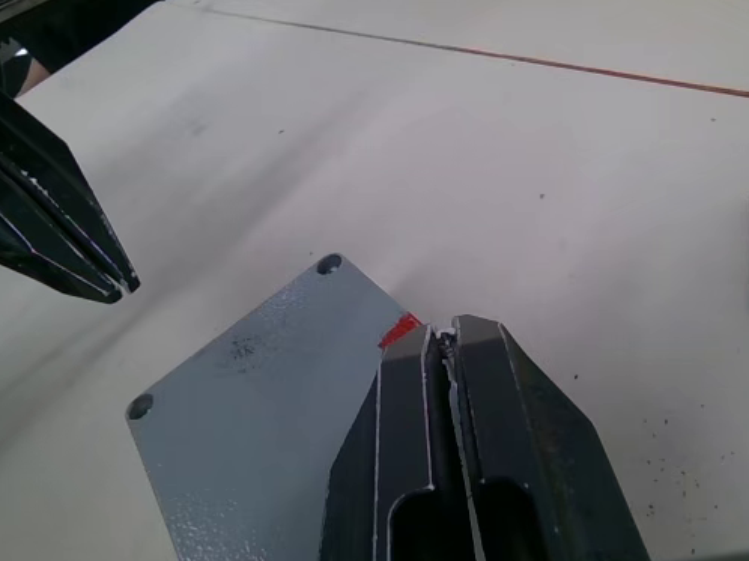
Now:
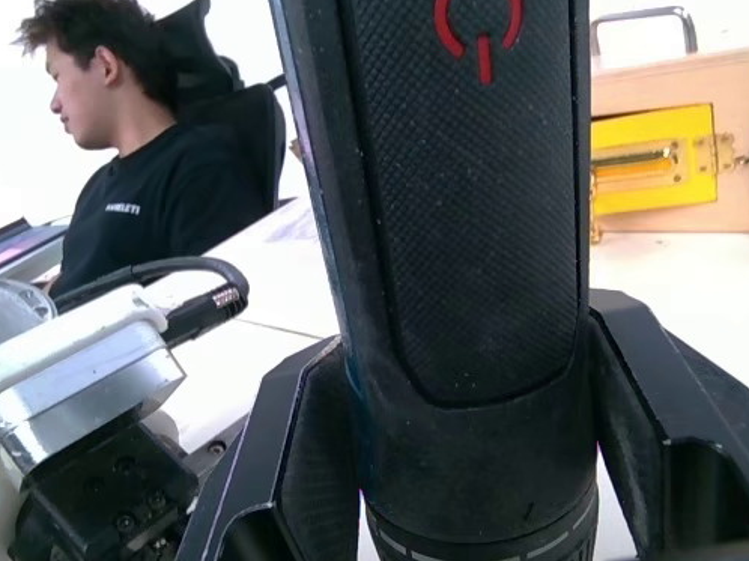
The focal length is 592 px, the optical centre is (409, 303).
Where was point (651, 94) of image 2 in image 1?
out of view
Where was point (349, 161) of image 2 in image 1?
moved
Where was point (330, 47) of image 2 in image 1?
moved
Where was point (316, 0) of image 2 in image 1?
moved
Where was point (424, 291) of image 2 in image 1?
moved
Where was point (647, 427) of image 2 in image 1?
on the gripper
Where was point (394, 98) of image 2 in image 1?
moved
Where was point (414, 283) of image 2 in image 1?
moved
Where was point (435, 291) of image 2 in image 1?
moved
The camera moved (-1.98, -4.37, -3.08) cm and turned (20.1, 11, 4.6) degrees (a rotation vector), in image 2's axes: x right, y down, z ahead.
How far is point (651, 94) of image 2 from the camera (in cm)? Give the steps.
Match in image 1: out of view, so can't triangulate
Depth ≈ 37.1 cm
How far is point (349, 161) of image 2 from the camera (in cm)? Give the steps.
Match in image 1: it moved, so can't triangulate
Depth ≈ 6.3 cm
